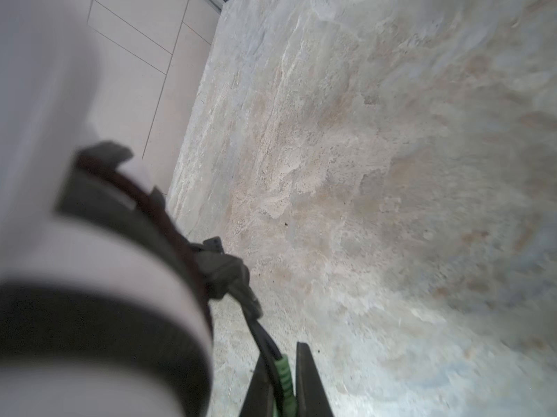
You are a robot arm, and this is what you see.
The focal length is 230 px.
deeper object, point x=527, y=117 vs point x=475, y=23 ... point x=475, y=23
point x=527, y=257 camera depth (inches) ... 4.3
point x=475, y=396 camera distance (inches) ... 4.3
point x=138, y=37 ↔ point x=475, y=396 distance (inches) ... 23.9
point x=530, y=55 distance to camera (inches) ... 5.1
nearest pick (point x=138, y=37, point x=323, y=221) ... point x=323, y=221
true distance point x=475, y=23 to point x=527, y=117 (inches) ... 2.8
